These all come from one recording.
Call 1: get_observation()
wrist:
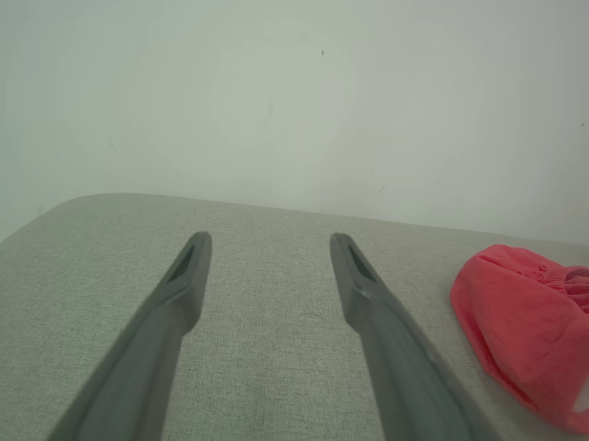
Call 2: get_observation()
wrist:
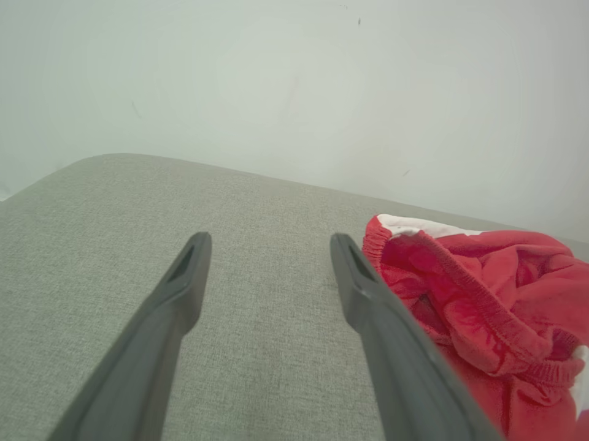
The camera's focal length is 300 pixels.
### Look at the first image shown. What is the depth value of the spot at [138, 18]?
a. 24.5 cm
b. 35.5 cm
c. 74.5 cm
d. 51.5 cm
d. 51.5 cm

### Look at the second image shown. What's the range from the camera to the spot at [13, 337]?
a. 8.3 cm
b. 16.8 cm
b. 16.8 cm

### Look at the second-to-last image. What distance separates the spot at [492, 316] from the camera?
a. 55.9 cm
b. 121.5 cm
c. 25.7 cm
c. 25.7 cm

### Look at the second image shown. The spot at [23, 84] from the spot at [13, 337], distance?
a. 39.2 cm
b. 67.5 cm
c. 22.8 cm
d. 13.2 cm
b. 67.5 cm

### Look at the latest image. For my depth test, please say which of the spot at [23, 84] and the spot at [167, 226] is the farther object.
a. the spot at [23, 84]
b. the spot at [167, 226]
a. the spot at [23, 84]

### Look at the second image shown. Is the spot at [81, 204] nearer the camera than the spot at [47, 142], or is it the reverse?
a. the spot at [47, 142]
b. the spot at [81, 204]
b. the spot at [81, 204]

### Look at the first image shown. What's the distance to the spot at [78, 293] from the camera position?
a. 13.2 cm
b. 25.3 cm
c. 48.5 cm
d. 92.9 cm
b. 25.3 cm

